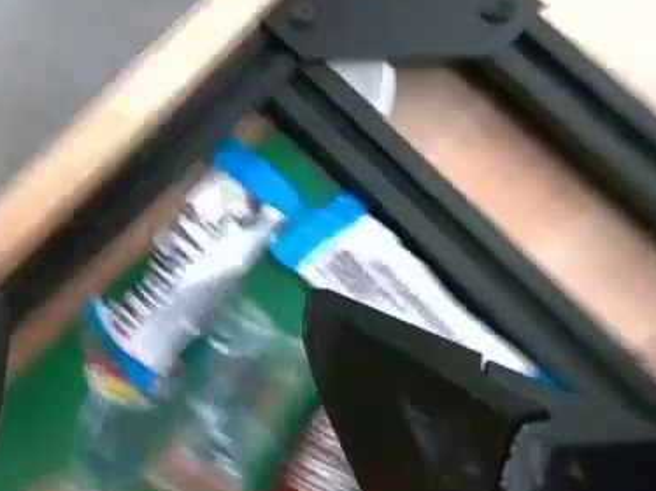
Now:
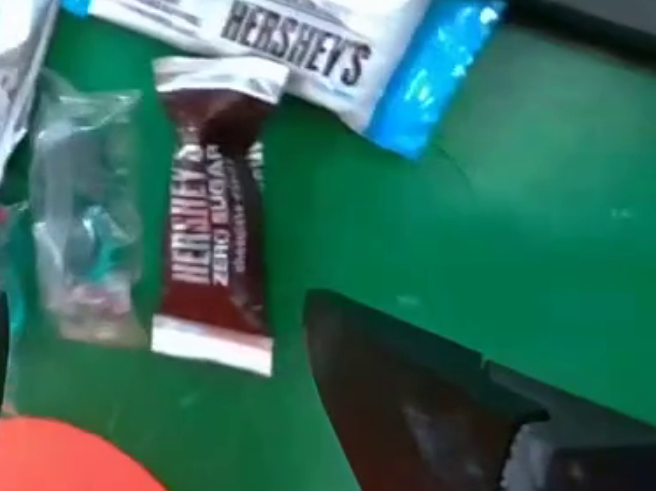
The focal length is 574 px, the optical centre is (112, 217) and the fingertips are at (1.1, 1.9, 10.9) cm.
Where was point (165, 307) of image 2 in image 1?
out of view
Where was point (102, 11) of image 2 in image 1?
[309, 276]
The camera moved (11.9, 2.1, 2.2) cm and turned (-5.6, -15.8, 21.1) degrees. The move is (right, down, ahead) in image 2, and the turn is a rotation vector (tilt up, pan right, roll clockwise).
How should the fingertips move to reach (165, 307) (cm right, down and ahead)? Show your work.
In image 1: out of view, so can't triangulate
Depth ~ 15.3 cm
Right of the camera = (x - centre x) * depth / focal length = (165 - 112) * 15.3 / 574 = 1.4 cm
Down from the camera = (y - centre y) * depth / focal length = (307 - 217) * 15.3 / 574 = 2.4 cm
From the fingertips = (right, down, depth) - fingertips = (1.4, 2.4, 15.3) - (1.1, 1.9, 10.9) = (0.3, 0.5, 4.4) cm
Between the fingers? no
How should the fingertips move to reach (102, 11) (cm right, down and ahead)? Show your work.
In image 1: (309, 276)
Lens distortion: small
With the camera's turn undone = (309, 276) rotated by (5.6, 15.8, -21.1) degrees = (506, 107)
Parallax in x = 506 - 102 = 404 px
Pixels from centre = 506 - 112 = 394 px
Depth = (focal length * move right - pixels from centre * move ahead) / parallax = (574 * 11.9 - 394 * 2.2) / 404 = (6830.6 - 866.8) / 404 = 5963.8 / 404 = 14.8 cm
Right of the camera = (x - centre x) * depth / focal length = (102 - 112) * 14.8 / 574 = -0.3 cm
Down from the camera = (y - centre y) * depth / focal length = (11 - 217) * 14.8 / 574 = -5.3 cm
From the fingertips = (right, down, depth) - fingertips = (-0.3, -5.3, 14.8) - (1.1, 1.9, 10.9) = (-1.4, -7.2, 3.9) cm
Between the fingers? no
